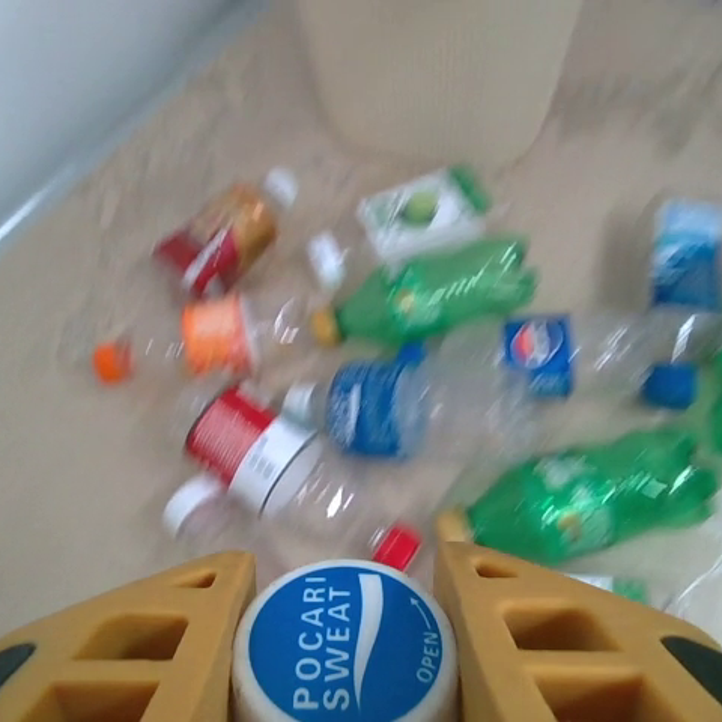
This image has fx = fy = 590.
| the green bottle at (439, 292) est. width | 5.4 cm |
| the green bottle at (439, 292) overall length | 15.3 cm |
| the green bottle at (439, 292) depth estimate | 40.4 cm |
